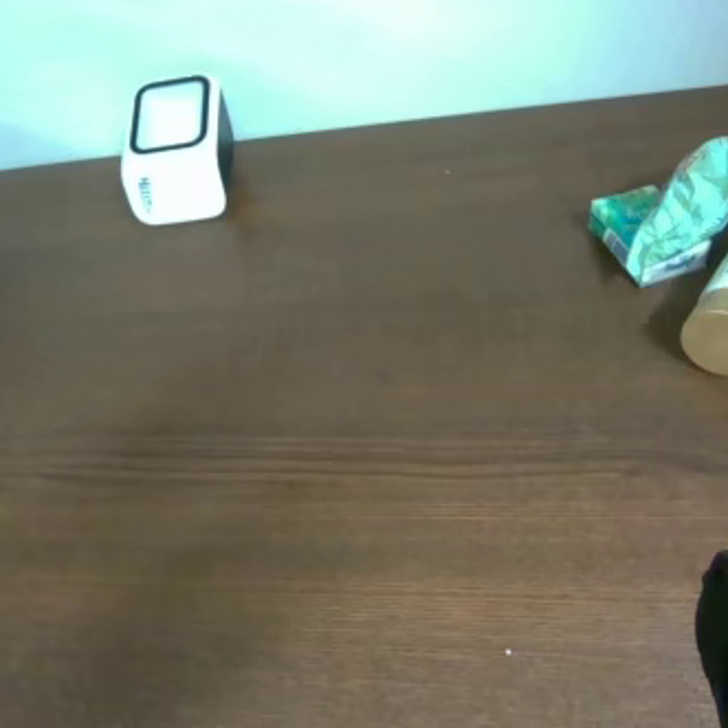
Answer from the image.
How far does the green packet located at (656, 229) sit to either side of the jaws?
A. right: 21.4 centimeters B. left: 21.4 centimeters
A. right: 21.4 centimeters

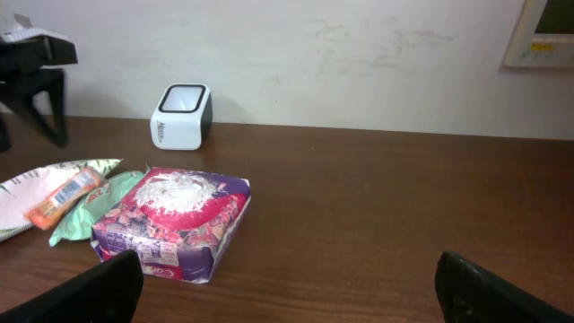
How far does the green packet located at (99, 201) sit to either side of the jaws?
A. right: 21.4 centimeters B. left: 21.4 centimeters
B. left: 21.4 centimeters

